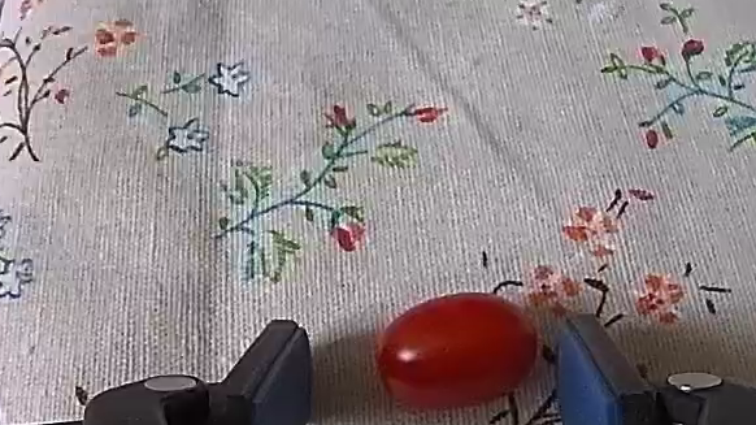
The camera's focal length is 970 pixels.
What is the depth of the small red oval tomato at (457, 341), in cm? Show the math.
Real size ≈ 1.9 cm
Endpoints: (450, 296), (467, 406)
Size in pixels = √((467 − 450)² + (406 − 296)²) = 111 px
Depth = focal length × real size ÷ size in pixels = 970 × 1.9 ÷ 111 = 16.6 cm
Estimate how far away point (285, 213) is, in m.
0.19
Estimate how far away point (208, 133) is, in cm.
20.2
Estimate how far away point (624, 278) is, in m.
0.18
